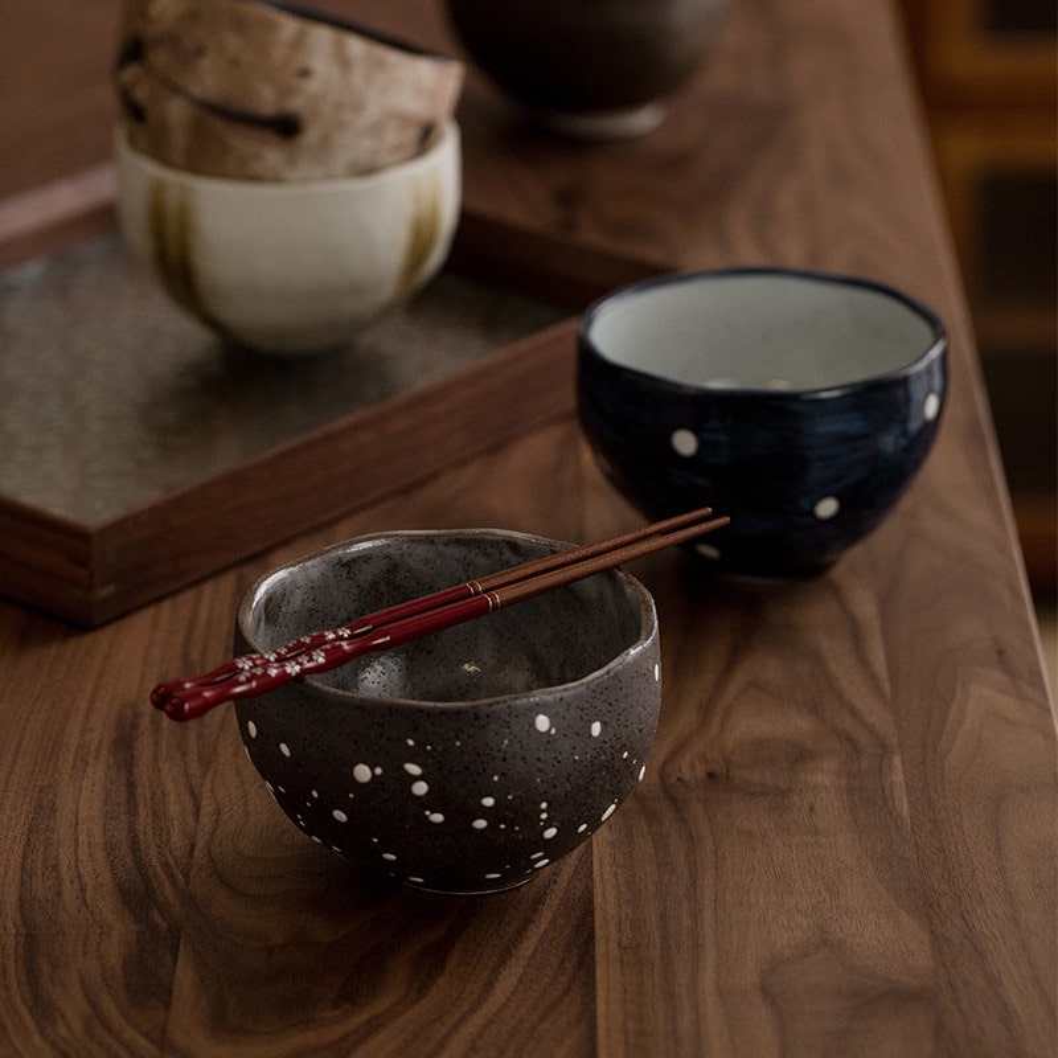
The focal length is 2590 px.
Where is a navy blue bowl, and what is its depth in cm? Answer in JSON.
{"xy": [763, 406], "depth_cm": 88.8}
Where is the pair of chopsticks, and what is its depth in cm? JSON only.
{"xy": [421, 618], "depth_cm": 75.5}
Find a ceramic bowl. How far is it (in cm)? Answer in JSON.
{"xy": [454, 712], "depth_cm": 71.2}
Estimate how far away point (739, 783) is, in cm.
83.7
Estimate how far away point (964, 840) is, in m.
0.808
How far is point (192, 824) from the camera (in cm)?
81.3
